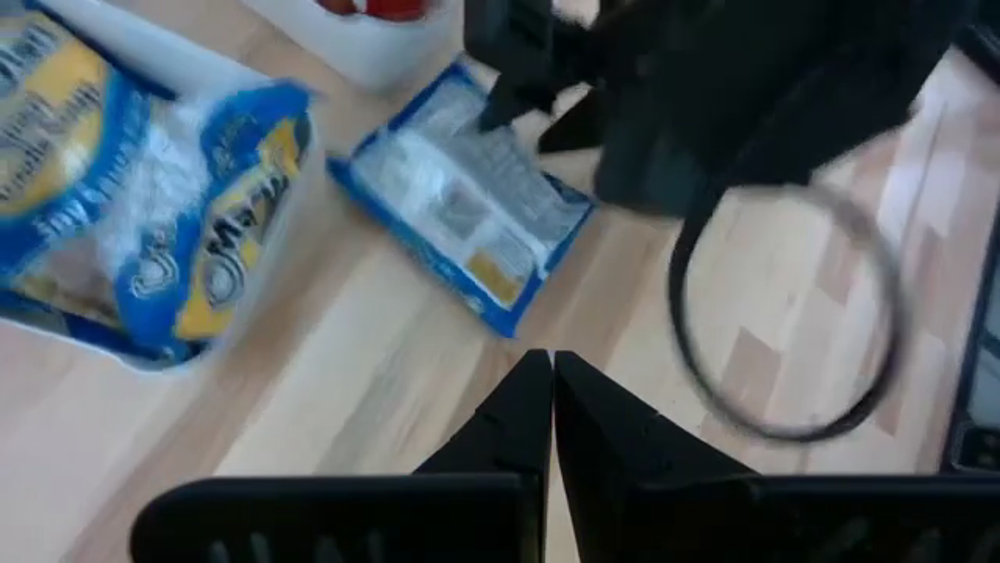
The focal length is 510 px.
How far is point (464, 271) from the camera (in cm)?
32.4
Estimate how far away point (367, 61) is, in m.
0.302
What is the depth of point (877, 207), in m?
0.507
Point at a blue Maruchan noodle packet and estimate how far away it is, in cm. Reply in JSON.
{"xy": [485, 218], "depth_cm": 33.2}
